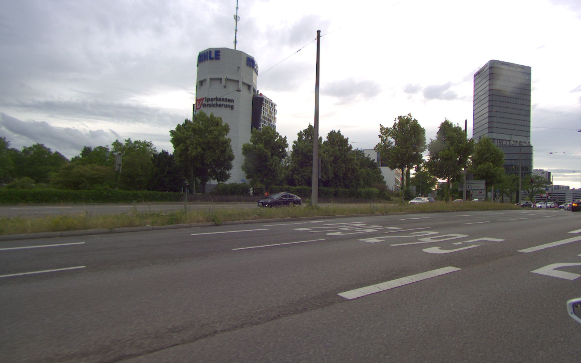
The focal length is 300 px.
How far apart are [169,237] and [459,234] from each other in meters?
9.62

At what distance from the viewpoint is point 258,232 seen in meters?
10.7

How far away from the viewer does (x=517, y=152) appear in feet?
202

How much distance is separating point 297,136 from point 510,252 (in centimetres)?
4713

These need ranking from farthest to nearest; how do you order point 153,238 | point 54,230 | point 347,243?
point 54,230, point 153,238, point 347,243

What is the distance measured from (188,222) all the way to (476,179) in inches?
1432

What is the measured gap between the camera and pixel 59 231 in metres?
9.89

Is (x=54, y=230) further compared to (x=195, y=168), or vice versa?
(x=195, y=168)

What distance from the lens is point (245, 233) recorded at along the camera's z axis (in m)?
10.3

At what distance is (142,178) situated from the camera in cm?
3184

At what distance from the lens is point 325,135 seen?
59.4m

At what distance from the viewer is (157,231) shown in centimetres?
1080

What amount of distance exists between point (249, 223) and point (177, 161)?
83.9 feet

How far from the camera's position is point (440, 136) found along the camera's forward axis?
34.4m

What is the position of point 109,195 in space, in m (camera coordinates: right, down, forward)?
(-17.39, 1.09, 28.33)

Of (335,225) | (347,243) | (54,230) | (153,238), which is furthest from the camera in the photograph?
(335,225)

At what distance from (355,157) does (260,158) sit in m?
31.3

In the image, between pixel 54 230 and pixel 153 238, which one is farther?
pixel 54 230

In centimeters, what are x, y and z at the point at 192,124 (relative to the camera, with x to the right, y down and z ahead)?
(-1200, -681, 3573)

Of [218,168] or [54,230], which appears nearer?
[54,230]

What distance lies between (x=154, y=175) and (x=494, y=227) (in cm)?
3143

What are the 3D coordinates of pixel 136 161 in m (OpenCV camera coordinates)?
(-16.74, -2.25, 31.83)

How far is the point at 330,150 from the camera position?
58492mm
